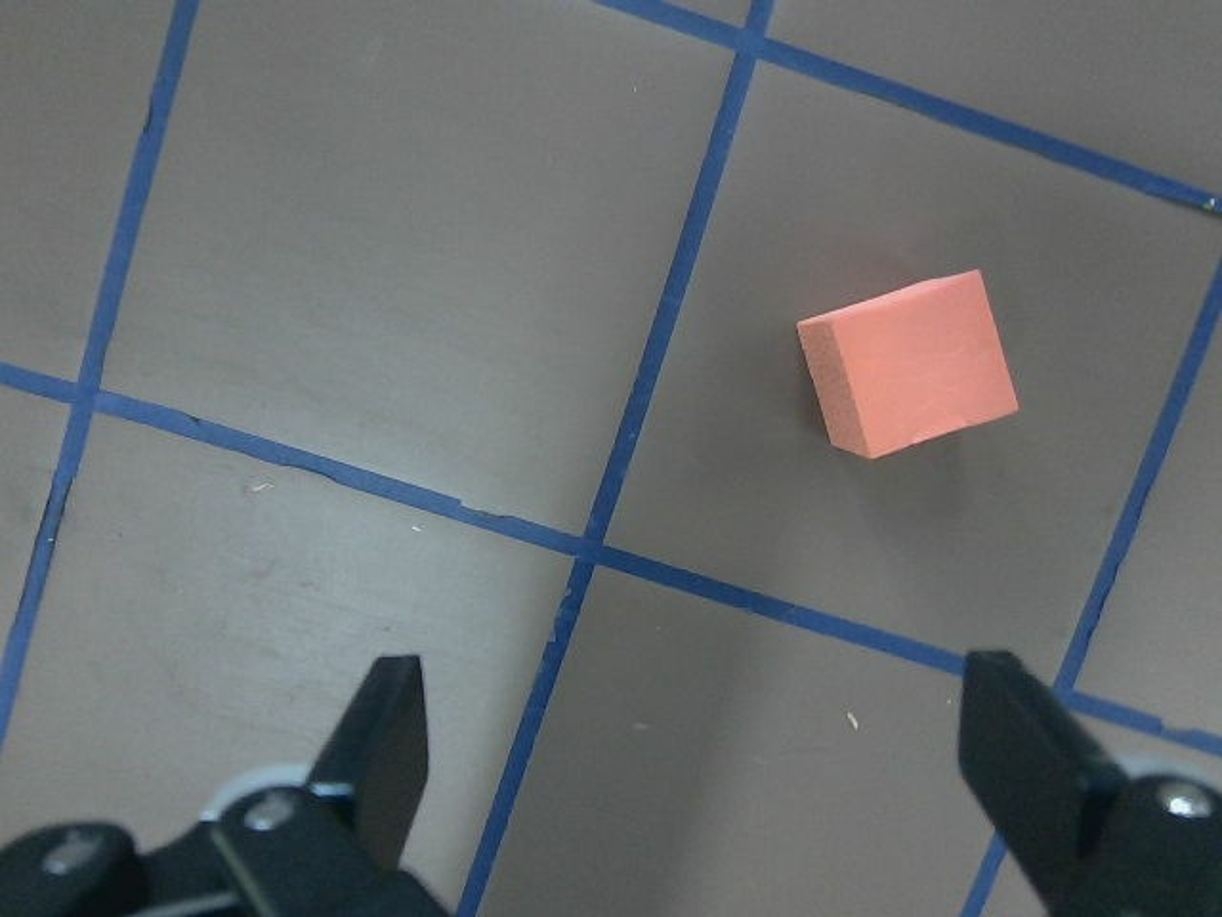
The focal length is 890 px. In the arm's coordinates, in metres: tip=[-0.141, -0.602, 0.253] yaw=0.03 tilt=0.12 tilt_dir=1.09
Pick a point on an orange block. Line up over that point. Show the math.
Orange block: at (905, 363)
Going straight down, the gripper lands at: (633, 480)
Error right in the picture ≈ 0.106 m
Error up in the picture ≈ 0.053 m
Picture right, in the arm's axes = (cos(yaw), sin(yaw)) = (cos(0.03), sin(0.03)) = (1.000, 0.030)
Picture up, in the arm's axes = (-sin(yaw), cos(yaw)) = (-0.030, 1.000)
Move = error right × picture right + error up × picture up = 0.106 × (1.000, 0.030) + 0.053 × (-0.030, 1.000) = (0.104, 0.056) m
New position = tip + move = (-0.141, -0.602) + (0.104, 0.056) = (-0.037, -0.546) m
Length of the move = √(0.104² + 0.056²) = 0.118 m
Already lined up (within 0.02 m)? 0.118 ≥ 0.02, so no
